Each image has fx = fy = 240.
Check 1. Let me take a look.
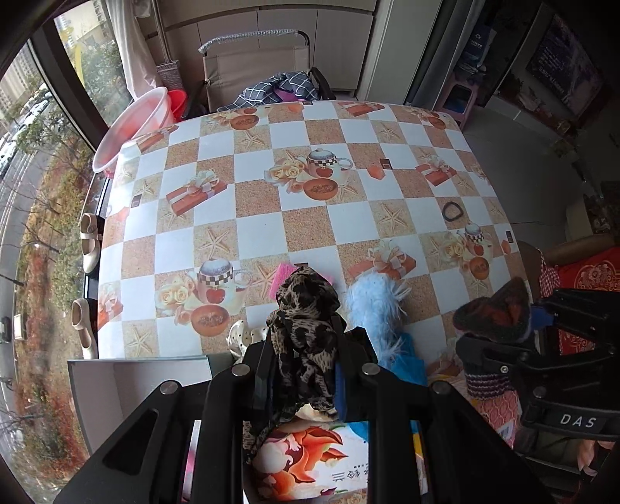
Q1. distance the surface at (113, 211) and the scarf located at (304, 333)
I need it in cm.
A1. 43.6 cm.

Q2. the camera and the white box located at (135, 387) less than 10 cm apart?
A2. No.

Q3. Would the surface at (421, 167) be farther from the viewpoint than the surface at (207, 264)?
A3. Yes.

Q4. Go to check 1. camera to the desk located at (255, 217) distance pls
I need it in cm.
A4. 33.2 cm.

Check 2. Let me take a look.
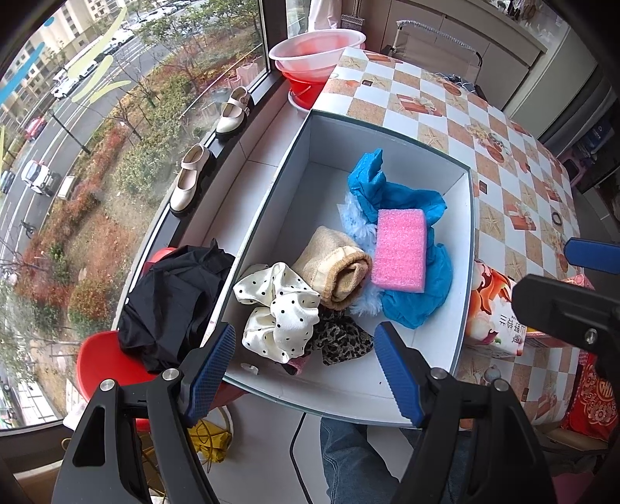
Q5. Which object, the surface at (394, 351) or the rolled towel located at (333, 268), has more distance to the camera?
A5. The rolled towel located at (333, 268).

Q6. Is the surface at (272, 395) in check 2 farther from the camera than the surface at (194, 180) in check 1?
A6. No.

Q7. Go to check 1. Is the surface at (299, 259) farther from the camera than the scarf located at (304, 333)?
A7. Yes.

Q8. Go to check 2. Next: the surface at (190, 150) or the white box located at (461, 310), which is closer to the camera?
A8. The white box located at (461, 310).

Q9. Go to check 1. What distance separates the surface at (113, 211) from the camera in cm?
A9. 32.3 cm.

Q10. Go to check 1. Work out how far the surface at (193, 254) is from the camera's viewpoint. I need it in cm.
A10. 31.0 cm.

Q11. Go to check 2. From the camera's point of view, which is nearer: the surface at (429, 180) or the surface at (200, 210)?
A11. The surface at (429, 180).

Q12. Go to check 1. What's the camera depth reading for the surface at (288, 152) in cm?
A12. 37.0 cm.

